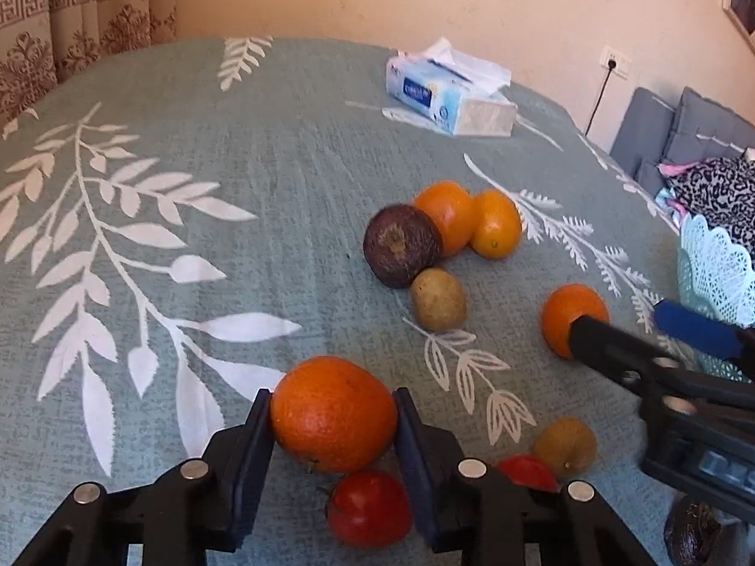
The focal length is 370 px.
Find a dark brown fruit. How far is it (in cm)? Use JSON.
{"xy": [402, 238], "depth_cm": 17.1}
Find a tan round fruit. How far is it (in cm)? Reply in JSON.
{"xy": [438, 301], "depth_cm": 15.5}
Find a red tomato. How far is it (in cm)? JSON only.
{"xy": [368, 511], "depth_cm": 9.5}
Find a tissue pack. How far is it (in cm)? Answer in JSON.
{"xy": [422, 84], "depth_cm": 31.8}
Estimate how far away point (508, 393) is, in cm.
15.0
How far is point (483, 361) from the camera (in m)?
0.16
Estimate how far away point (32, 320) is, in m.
0.14
